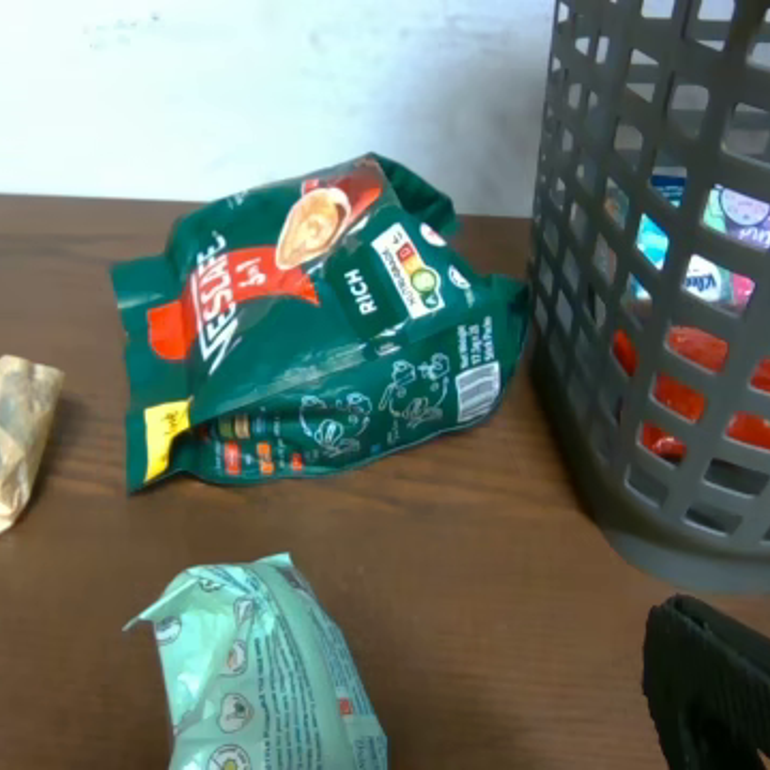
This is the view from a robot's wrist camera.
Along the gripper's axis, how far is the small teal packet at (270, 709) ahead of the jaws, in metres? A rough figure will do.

0.07 metres

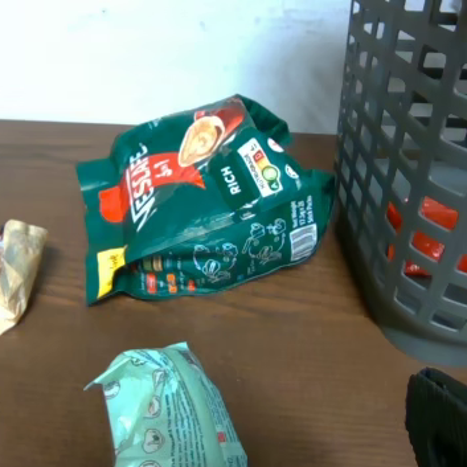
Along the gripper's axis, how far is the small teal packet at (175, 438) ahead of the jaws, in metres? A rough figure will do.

0.07 metres

